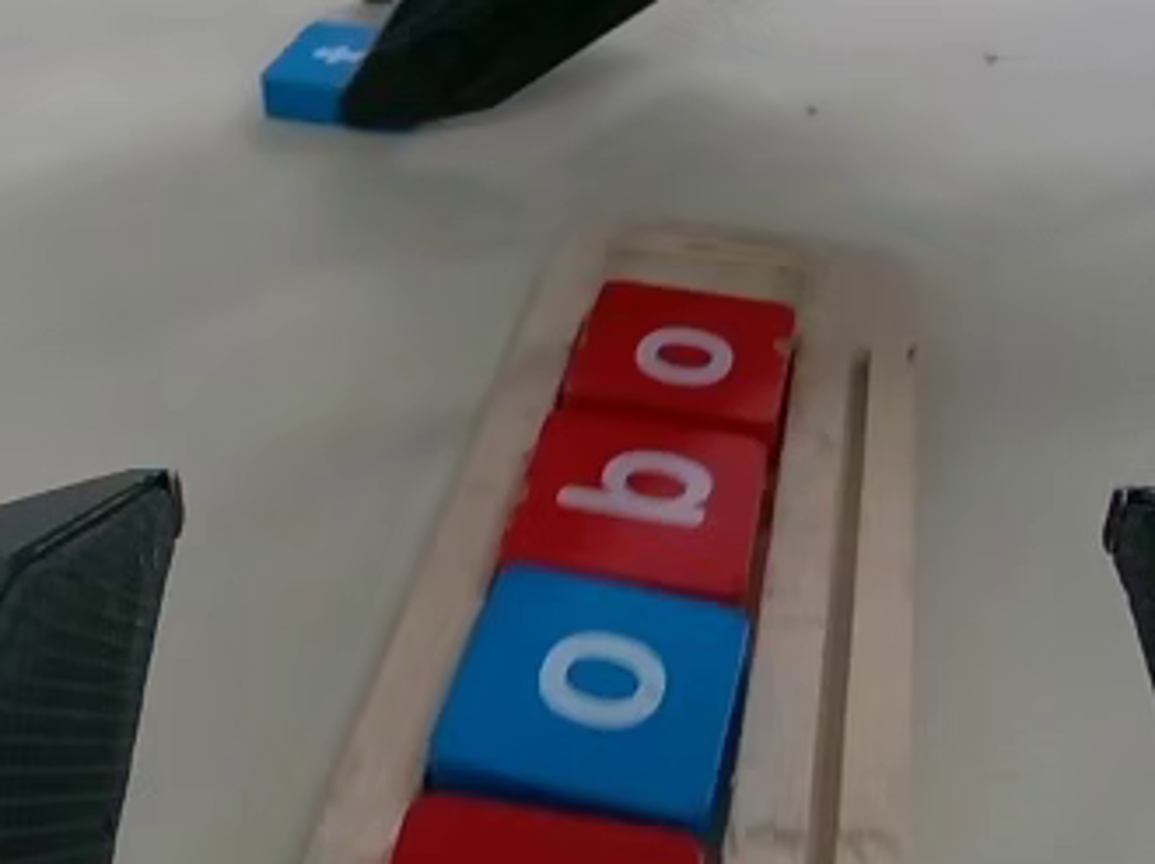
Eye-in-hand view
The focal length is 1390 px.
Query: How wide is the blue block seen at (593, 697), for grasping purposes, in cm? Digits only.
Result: 2.9
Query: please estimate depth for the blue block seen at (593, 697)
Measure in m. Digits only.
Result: 0.141
